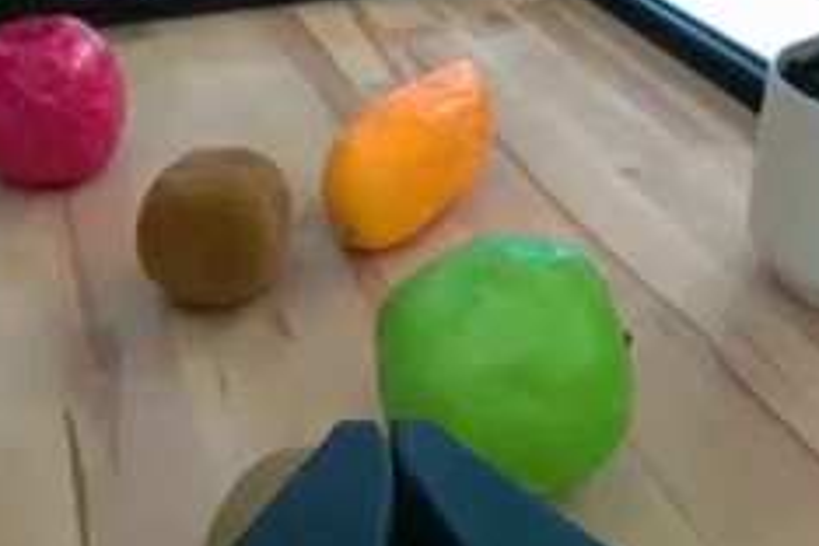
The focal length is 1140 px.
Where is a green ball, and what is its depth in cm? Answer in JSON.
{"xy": [502, 344], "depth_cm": 30.9}
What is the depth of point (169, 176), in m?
0.436
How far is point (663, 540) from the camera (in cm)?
33.1
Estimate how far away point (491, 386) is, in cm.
30.8
